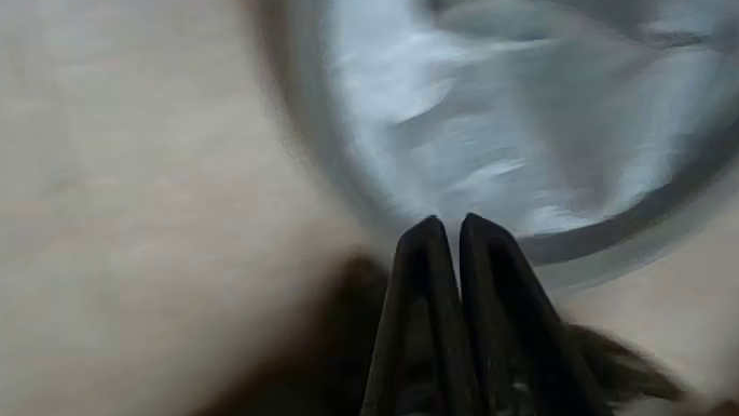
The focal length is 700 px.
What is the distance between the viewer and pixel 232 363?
2.094 feet

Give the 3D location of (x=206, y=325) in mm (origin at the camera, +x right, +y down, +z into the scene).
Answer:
(-140, 102, 598)

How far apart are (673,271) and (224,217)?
0.639 m

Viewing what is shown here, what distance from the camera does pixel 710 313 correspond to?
1032 millimetres

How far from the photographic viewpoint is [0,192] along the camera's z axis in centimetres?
46.3

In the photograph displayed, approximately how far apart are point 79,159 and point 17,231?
0.223 feet

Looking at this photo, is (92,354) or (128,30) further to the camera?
(92,354)

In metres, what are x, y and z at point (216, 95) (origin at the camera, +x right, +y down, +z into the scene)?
(-0.105, -0.076, 0.494)

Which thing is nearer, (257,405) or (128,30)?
(128,30)

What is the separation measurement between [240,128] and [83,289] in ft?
0.559

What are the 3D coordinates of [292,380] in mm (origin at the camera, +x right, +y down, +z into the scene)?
(-72, 162, 646)

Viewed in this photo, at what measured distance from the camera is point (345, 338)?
676 millimetres

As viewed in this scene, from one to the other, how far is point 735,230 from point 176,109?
0.767m

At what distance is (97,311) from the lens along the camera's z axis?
546 millimetres

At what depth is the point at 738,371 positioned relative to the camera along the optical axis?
1224 mm

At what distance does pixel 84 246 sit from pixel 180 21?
17.8 centimetres

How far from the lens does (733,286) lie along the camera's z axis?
3.316 ft

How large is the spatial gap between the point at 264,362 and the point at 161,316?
0.395 ft

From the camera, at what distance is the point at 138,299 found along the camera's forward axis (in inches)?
21.87

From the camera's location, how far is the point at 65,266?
0.511 metres
